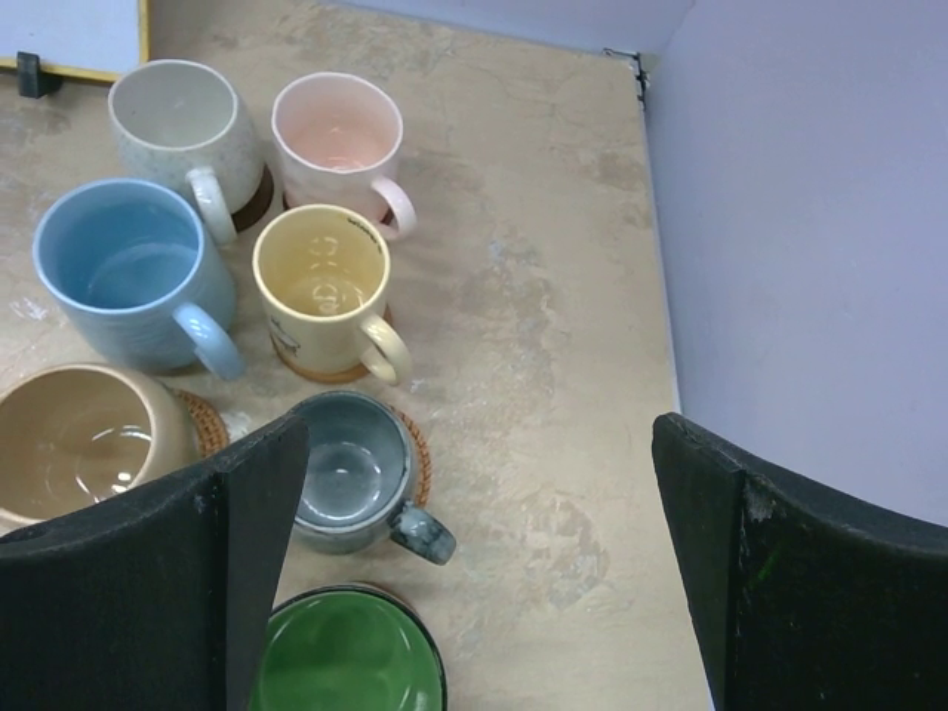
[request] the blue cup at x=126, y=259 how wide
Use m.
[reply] 0.092 meters
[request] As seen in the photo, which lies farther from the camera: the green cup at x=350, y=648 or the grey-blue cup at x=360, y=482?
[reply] That's the grey-blue cup.
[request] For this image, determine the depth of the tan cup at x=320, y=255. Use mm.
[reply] The depth is 402 millimeters.
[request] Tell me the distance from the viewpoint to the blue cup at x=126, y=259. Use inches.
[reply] It's 16.1 inches away.
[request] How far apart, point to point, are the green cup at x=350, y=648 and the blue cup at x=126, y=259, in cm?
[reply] Estimated: 31.1 centimeters.
